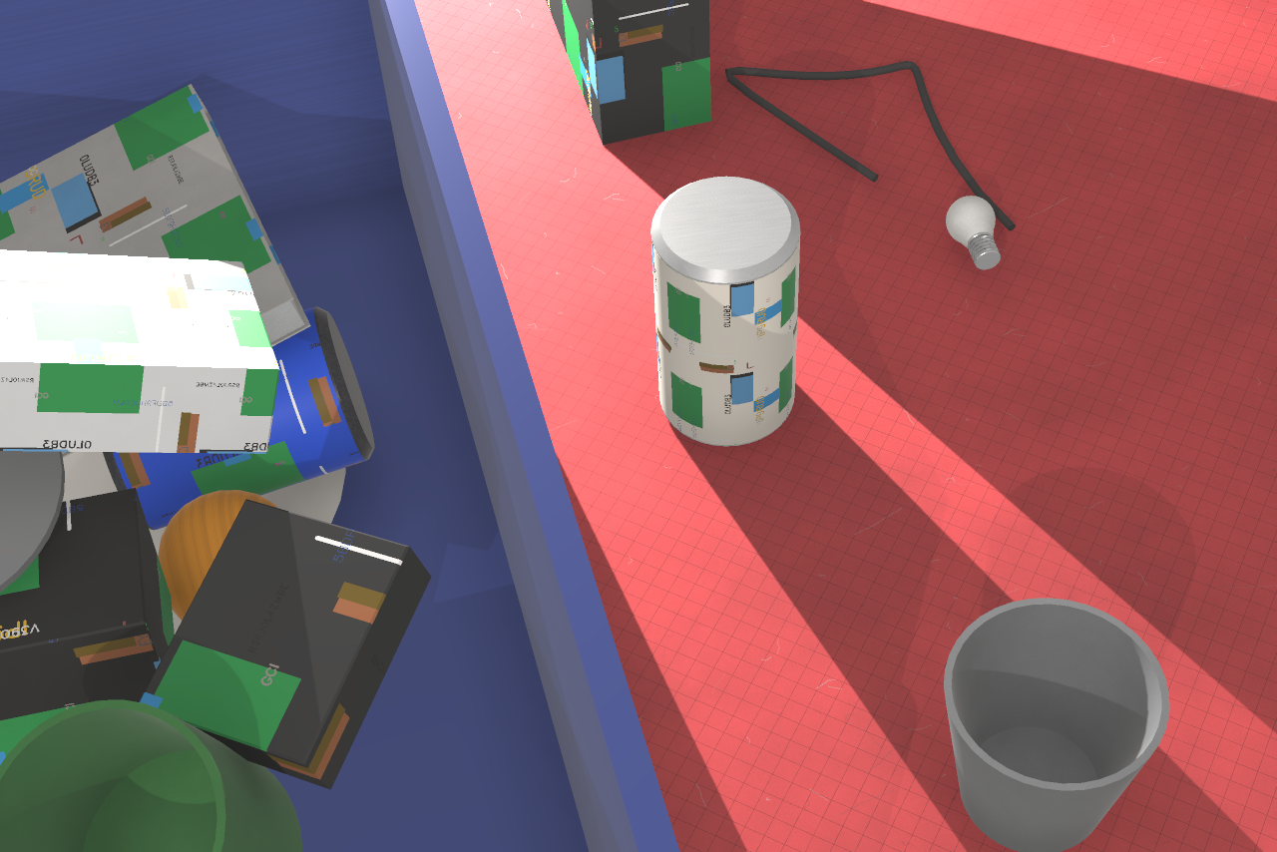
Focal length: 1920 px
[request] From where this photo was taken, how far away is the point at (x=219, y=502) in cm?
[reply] 80.9
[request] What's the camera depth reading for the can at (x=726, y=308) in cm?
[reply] 84.2
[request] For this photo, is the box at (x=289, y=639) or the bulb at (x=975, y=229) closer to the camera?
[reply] box
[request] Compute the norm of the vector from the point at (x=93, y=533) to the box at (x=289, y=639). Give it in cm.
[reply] 10.9
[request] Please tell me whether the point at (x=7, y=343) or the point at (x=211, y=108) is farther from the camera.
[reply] point at (x=211, y=108)
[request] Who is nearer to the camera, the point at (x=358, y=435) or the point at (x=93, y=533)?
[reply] point at (x=93, y=533)
